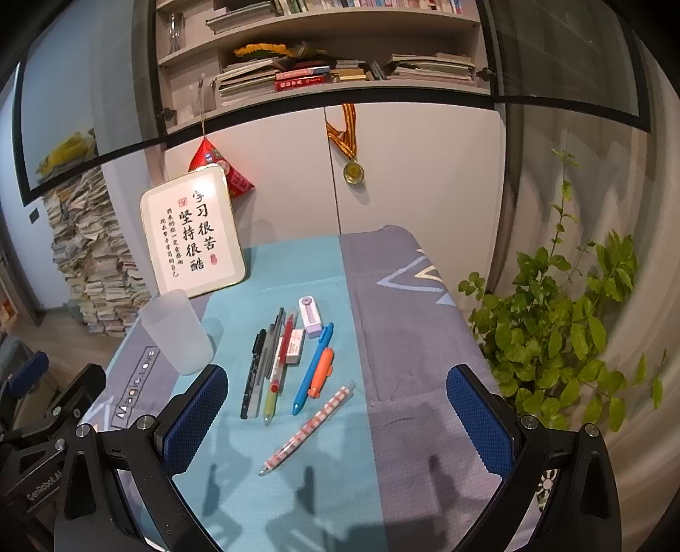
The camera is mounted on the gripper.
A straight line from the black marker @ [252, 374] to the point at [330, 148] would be 595mm long.
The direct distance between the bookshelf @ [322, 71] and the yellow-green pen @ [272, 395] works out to 738mm.
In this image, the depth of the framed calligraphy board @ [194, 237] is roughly 438mm.
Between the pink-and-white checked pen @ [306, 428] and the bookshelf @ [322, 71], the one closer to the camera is the pink-and-white checked pen.
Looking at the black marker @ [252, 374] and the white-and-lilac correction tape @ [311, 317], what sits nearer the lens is the black marker.
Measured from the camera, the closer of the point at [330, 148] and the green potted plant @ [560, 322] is the green potted plant @ [560, 322].
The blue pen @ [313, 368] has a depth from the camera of 293mm.
